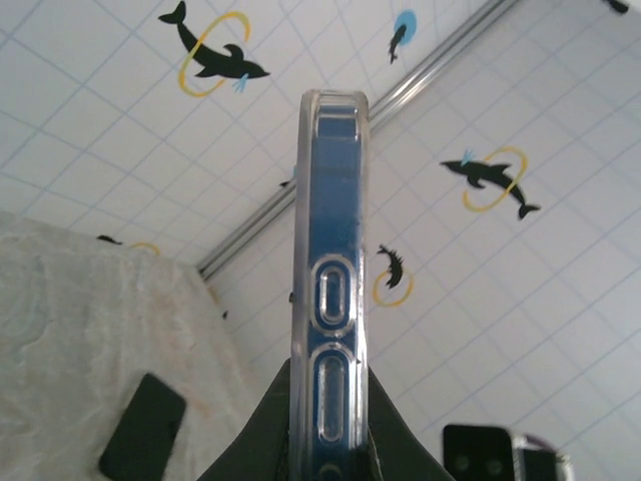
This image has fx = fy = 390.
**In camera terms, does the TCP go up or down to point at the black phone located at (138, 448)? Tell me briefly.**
Down, as the camera sees it.

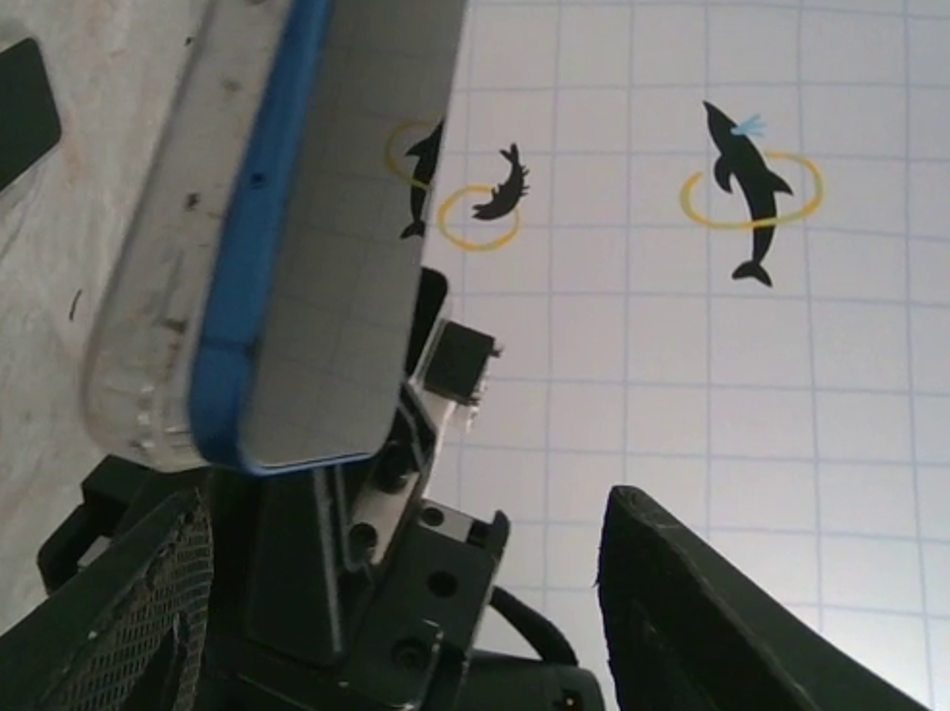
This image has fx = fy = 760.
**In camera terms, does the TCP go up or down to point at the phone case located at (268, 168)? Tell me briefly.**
Up, as the camera sees it.

